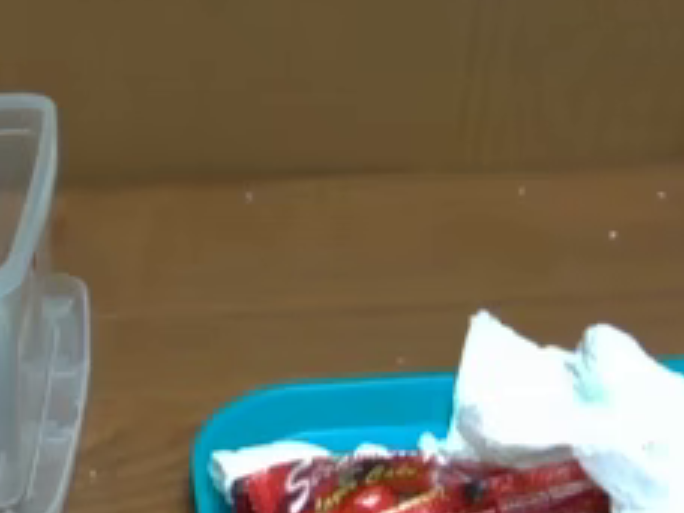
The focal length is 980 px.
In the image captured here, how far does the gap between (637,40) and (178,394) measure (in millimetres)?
372

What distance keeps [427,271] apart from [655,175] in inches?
7.88

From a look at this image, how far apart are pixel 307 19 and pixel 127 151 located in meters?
0.136

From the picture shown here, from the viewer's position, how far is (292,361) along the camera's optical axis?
17.40 inches

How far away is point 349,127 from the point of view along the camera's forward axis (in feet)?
2.040

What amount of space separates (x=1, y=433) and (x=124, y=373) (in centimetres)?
11.6

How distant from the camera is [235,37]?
1.916 ft

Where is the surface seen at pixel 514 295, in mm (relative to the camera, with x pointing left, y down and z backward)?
(-82, 20, -505)

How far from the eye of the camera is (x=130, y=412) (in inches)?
15.74

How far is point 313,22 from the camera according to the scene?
58.8 centimetres

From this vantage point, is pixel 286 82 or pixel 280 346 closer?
pixel 280 346

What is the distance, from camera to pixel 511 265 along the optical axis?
20.94 inches

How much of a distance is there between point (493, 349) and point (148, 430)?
14.2 cm

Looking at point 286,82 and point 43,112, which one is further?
point 286,82

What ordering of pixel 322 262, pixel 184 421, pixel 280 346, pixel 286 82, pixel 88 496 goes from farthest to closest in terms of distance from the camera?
pixel 286 82, pixel 322 262, pixel 280 346, pixel 184 421, pixel 88 496

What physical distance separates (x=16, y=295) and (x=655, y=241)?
38.3 centimetres

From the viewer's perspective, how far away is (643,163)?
665 millimetres

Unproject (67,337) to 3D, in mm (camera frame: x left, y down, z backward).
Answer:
(128, 37, -437)

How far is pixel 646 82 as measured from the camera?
0.640 meters

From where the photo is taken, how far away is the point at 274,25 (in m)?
0.585

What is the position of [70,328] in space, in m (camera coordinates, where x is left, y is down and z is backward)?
(0.129, 0.034, -0.446)

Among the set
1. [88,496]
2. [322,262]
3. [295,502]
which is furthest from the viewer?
[322,262]

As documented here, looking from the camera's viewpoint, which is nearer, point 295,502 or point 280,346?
point 295,502
